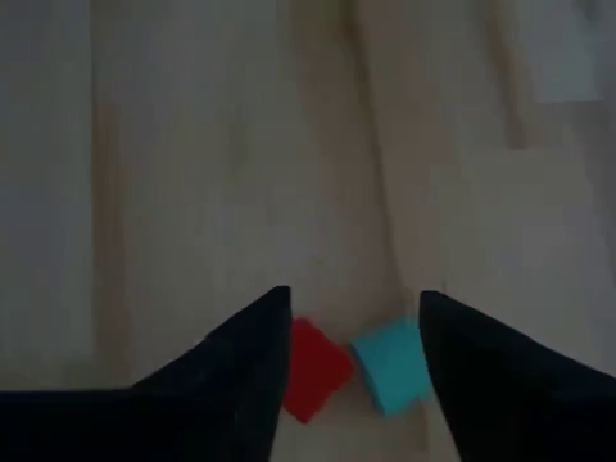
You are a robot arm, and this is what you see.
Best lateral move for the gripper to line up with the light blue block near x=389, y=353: right.
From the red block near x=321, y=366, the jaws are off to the right as seen in the photo.
